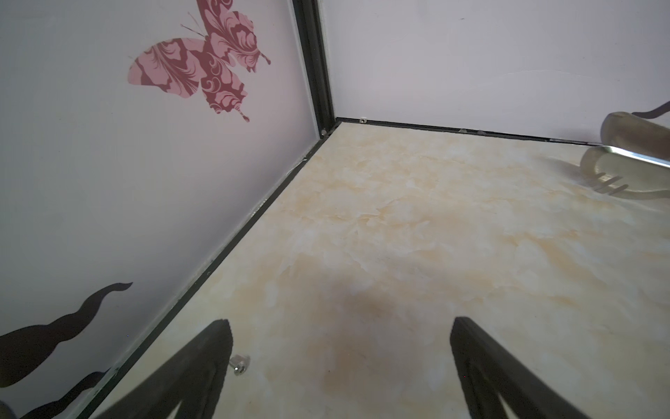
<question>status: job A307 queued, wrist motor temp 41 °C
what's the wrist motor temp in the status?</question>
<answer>41 °C</answer>
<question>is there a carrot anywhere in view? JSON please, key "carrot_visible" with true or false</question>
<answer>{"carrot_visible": false}</answer>
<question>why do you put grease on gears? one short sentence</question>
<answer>Grease cuts friction and wear between the gear teeth.</answer>
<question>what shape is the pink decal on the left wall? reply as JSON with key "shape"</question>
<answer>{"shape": "butterfly"}</answer>
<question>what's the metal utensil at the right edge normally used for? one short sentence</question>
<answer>It's normally used for picking up and serving food.</answer>
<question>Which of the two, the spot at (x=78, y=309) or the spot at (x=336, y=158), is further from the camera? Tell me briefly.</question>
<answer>The spot at (x=336, y=158).</answer>
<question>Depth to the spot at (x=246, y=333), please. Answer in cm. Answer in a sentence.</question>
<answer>I'd say 20.0 cm.</answer>
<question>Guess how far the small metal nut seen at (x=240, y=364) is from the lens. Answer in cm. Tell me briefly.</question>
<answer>Roughly 18.4 cm from the viewpoint.</answer>
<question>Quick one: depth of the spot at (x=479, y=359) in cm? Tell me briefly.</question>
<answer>7.8 cm or so.</answer>
